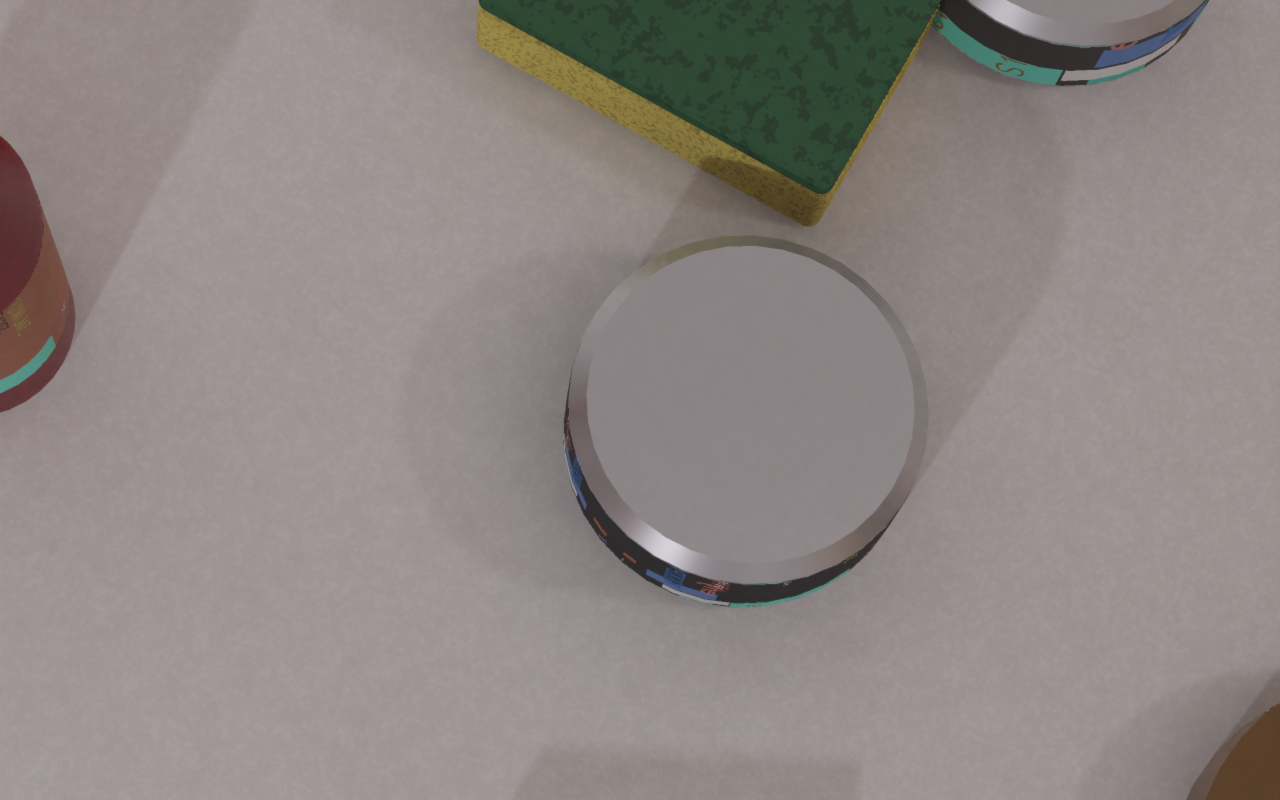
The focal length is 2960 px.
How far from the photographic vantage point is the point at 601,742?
0.702 meters

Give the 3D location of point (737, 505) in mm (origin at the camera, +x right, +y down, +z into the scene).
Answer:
(23, 24, 684)

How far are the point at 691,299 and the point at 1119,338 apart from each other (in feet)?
0.380

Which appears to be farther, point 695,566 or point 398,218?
point 398,218

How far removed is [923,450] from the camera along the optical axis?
2.279ft

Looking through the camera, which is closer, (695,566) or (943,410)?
(695,566)

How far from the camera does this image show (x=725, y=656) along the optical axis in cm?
71.0

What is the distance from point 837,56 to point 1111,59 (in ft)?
0.234

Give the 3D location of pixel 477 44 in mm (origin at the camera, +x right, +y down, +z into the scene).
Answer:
(-41, -90, 748)

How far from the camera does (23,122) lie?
73.4cm

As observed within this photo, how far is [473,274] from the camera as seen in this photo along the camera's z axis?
73.1 cm

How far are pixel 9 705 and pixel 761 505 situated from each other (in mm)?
182

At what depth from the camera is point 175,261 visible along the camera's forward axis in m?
0.727

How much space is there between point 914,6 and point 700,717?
181mm

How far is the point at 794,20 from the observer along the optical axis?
2.372ft

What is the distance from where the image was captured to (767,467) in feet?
2.254
